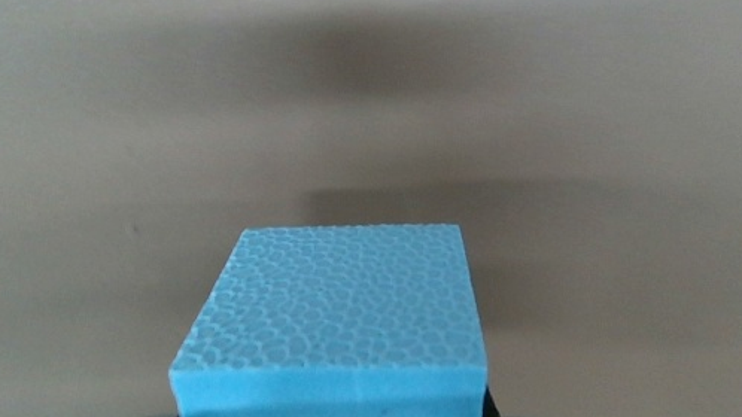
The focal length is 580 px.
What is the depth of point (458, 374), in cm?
11.2
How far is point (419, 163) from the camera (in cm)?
20.6
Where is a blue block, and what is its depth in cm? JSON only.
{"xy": [330, 368], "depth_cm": 11.2}
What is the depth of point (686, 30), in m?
0.187
